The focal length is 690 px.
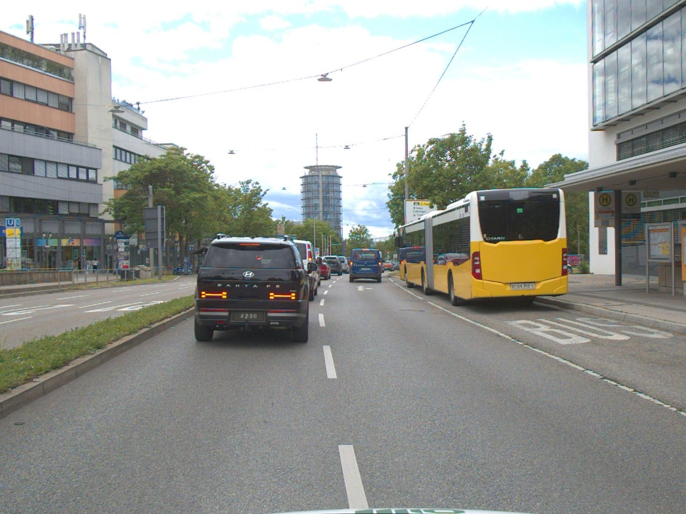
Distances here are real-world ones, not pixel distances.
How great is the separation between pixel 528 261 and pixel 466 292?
2045 millimetres

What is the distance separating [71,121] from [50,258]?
51.9 feet

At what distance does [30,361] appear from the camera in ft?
27.7

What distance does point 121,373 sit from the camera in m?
8.85

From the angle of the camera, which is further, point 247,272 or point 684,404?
point 247,272

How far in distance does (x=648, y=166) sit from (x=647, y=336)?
716 cm

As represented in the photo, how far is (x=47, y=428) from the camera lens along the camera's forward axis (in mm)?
6091

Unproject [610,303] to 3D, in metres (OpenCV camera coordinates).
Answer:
(6.56, 1.09, 16.73)

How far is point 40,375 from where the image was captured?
7646mm

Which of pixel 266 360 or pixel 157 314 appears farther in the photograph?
pixel 157 314

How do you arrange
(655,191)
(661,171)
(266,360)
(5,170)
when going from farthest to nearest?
(5,170), (655,191), (661,171), (266,360)

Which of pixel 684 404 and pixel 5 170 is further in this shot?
pixel 5 170

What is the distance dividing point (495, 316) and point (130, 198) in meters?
60.5

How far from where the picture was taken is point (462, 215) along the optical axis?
19148 mm

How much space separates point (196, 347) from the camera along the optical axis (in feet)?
36.5

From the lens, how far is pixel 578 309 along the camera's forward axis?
17.4 m

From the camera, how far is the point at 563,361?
389 inches

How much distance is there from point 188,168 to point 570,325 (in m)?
61.8

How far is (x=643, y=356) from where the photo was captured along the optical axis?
33.0 feet

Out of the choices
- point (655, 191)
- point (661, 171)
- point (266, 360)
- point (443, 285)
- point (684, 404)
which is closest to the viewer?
point (684, 404)

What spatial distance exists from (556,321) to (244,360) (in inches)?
303

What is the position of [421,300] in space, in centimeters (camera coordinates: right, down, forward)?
(261, 137, 2294)

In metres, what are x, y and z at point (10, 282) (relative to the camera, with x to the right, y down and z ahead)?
(-21.40, 1.53, 45.57)
